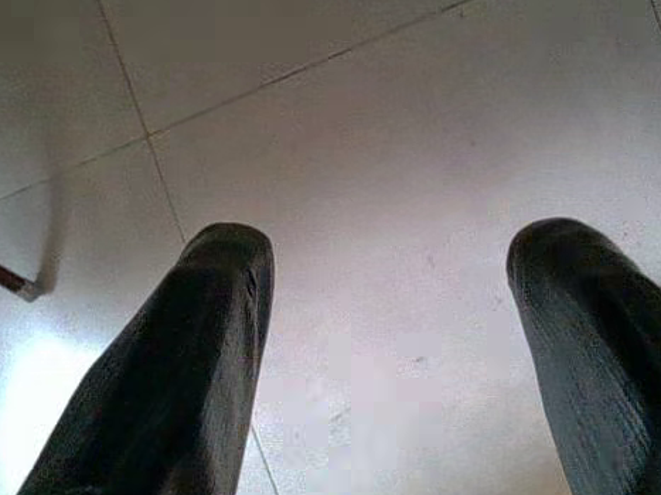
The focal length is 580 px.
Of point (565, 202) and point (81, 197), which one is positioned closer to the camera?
point (565, 202)

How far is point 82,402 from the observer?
0.213 ft

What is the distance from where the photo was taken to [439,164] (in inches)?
23.70

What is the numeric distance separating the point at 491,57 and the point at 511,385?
347 millimetres

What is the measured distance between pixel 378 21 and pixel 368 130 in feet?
0.378

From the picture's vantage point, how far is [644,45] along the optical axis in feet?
1.804

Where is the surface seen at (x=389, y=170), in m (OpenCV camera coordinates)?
(0.064, -0.083, 0.614)

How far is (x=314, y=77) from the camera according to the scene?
0.619m

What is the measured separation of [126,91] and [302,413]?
0.423m

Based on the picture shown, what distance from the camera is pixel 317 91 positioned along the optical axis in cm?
62.0

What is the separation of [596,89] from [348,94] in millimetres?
254

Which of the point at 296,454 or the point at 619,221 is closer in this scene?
the point at 619,221

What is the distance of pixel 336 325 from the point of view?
2.129 feet

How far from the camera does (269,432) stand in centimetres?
68.2

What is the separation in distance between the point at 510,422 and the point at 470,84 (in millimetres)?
363

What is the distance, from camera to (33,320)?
0.718 metres

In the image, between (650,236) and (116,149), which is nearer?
(650,236)

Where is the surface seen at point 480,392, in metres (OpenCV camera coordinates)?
(0.162, 0.156, 0.624)

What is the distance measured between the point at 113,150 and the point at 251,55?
0.198 m

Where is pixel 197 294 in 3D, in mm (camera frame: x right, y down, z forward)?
(-17, 6, 74)

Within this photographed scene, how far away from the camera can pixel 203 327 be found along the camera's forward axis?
0.068m
